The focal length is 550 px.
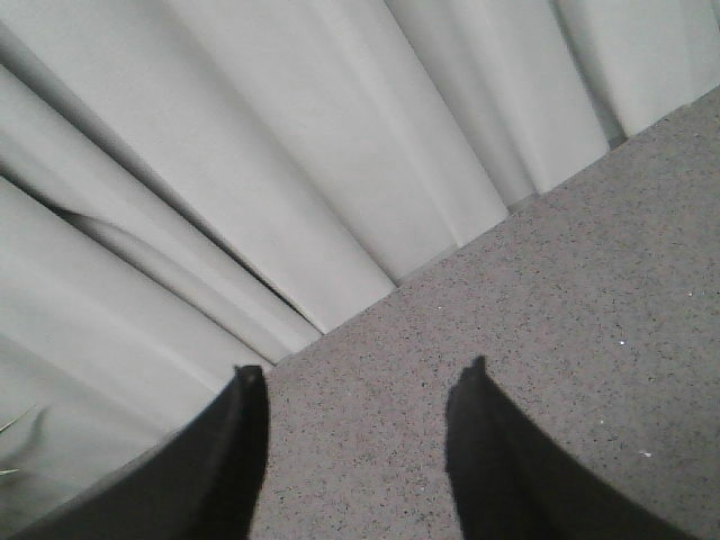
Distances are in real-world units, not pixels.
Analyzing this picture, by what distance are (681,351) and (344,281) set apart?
1.066 feet

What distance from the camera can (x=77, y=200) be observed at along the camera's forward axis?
1.580 feet

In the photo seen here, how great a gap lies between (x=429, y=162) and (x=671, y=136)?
27.5cm

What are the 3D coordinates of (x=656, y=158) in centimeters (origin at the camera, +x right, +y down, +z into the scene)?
(31.3, -9.5, 59.4)

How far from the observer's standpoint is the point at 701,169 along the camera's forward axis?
55.9 cm

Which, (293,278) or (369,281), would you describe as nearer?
(293,278)

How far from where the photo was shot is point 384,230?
62.6 centimetres

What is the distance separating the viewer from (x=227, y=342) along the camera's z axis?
24.49 inches

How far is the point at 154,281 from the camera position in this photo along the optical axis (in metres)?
0.556

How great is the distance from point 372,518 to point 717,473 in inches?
10.81

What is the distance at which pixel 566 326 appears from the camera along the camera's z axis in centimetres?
52.3

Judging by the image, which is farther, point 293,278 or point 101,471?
point 101,471

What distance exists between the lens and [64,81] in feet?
1.355

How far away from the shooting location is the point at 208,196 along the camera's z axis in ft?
1.638

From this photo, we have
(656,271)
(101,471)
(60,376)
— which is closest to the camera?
(656,271)

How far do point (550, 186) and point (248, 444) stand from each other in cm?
59.5

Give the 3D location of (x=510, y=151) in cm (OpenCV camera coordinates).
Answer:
(16.1, -10.4, 60.1)

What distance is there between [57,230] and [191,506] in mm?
485

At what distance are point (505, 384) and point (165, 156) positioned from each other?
36.3 centimetres

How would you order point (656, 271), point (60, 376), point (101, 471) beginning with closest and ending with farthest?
point (656, 271) < point (60, 376) < point (101, 471)

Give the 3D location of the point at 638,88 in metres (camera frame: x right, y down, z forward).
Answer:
(0.292, -0.168, 0.589)

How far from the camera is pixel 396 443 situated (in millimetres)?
531

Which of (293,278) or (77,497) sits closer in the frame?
(293,278)
